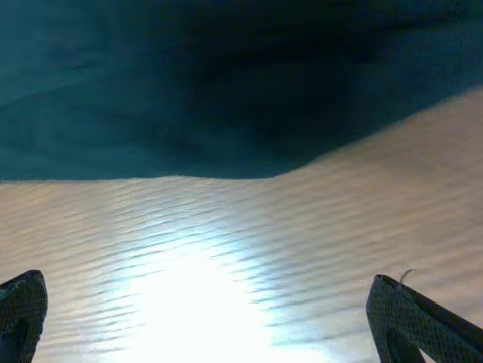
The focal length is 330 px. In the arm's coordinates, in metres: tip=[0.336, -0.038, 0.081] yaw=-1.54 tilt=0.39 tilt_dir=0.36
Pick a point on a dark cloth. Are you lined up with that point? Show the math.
Dark cloth: at (140, 82)
Where the gripper would land: (229, 231)
Gap right in the picture ≈ -0.050 m
Gap up in the picture ≈ 0.085 m
Picture right, in the arm's axes = (cos(yaw), sin(yaw)) = (cos(-1.54), sin(-1.54)) = (0.031, -1.000)
Picture up, in the arm's axes = (-sin(yaw), cos(yaw)) = (1.000, 0.031)
Move = gap right × picture right + gap up × picture up = -0.050 × (0.031, -1.000) + 0.085 × (1.000, 0.031) = (0.083, 0.053) m
Goal = tip + move = (0.336, -0.038) + (0.083, 0.053) = (0.419, 0.015) m
Length of the move = √(0.083² + 0.053²) = 0.098 m
Lined up (within 0.02 m)? 0.098 ≥ 0.02, so no
